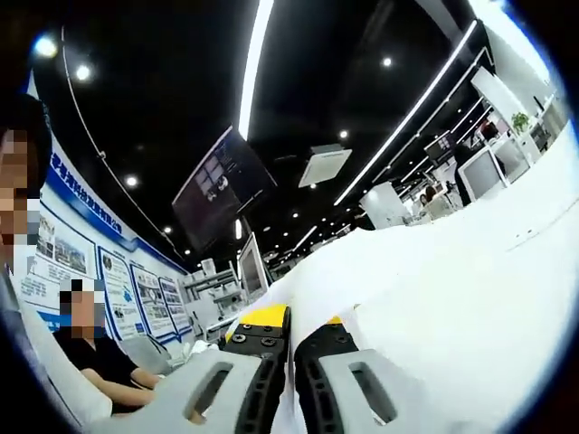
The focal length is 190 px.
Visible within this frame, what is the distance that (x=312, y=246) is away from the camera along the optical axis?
18.584ft

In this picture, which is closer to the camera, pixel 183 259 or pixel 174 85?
pixel 174 85

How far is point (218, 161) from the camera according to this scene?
2.585ft

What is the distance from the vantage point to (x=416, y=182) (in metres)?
5.65

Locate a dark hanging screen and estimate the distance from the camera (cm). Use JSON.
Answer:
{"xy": [220, 188], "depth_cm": 80.8}

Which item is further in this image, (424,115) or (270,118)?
(424,115)

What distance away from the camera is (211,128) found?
2.17m

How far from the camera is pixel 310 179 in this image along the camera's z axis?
3.67 m

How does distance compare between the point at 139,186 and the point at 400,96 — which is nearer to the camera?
the point at 139,186

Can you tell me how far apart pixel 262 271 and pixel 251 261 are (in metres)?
0.12

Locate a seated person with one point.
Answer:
[100, 362]

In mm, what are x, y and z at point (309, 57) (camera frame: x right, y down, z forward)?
(251, -2022, 1720)

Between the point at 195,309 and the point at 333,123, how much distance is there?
4868mm

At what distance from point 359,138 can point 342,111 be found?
103.0 cm

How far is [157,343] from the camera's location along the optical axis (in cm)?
147.5

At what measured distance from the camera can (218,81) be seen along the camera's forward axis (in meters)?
1.62

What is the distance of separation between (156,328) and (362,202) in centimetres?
587.0

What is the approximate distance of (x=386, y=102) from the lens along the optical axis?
9.406ft

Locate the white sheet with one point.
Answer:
(452,307)

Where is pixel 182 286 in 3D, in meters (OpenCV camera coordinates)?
(-2.757, 1.714, 4.115)
